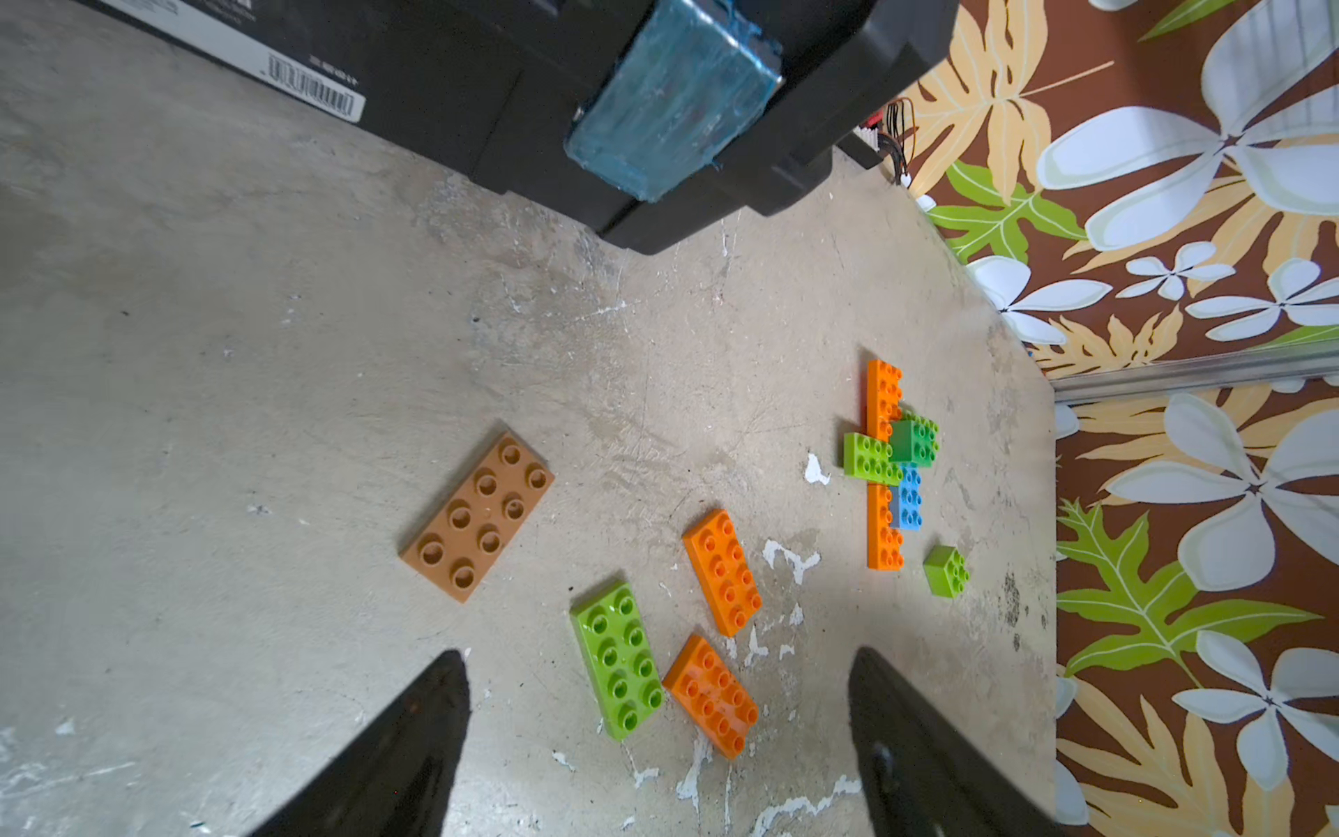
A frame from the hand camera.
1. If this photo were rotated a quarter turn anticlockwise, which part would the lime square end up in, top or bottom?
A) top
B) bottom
A)
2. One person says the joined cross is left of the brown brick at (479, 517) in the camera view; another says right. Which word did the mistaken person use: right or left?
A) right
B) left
B)
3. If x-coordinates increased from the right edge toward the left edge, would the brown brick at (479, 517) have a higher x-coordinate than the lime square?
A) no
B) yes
B)
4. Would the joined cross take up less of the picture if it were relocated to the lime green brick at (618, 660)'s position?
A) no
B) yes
A)
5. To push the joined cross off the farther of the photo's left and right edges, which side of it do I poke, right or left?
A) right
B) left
A)
